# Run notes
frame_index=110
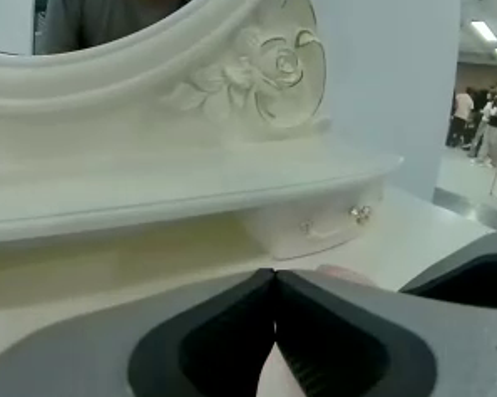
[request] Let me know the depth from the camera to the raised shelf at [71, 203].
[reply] 17.2 centimeters
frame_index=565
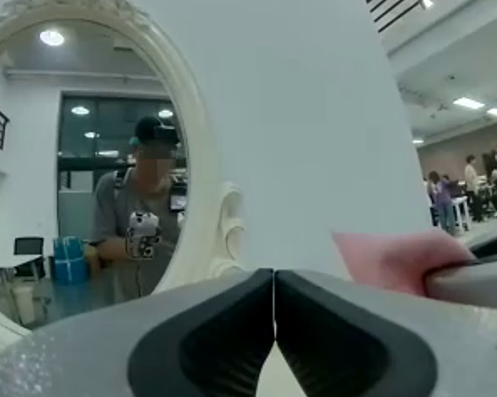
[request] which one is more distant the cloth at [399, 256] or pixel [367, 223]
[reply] pixel [367, 223]
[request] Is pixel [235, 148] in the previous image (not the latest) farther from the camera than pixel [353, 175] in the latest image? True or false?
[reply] false
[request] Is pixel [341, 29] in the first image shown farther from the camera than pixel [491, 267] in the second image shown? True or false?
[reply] true
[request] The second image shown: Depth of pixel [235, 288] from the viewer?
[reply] 9.6 centimeters
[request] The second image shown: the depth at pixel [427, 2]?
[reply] 200.8 centimeters
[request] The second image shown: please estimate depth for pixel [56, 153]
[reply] 36.1 centimeters
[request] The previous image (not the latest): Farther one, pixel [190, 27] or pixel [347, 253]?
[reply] pixel [347, 253]
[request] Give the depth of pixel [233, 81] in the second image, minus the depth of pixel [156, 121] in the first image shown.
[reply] 24.8 centimeters
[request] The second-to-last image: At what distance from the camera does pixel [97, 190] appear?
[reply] 19.3 centimeters
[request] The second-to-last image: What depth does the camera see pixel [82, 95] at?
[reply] 20.1 centimeters
